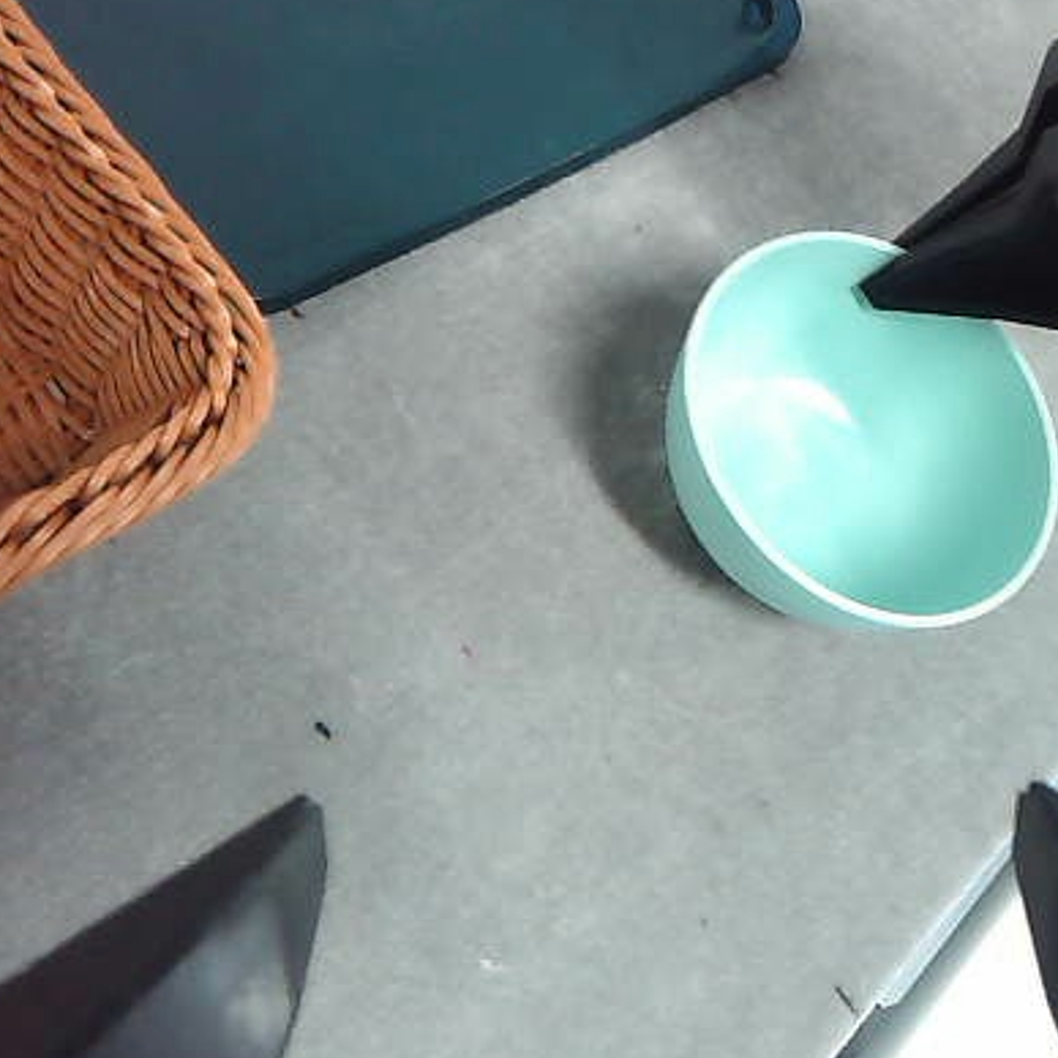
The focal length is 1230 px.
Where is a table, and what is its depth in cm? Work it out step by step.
Location: (546, 773)
Endpoints: (319, 298), (917, 941)
Apparent size = √((917 − 319)² + (941 − 298)²) = 878 px
True size ≈ 25.3 cm
Distance from the camera = focal length × true size / apparent size = 1230 × 25.3 / 878 = 35.4 cm
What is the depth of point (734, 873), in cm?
34.2
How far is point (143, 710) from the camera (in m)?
0.301
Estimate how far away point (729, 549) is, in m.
0.339
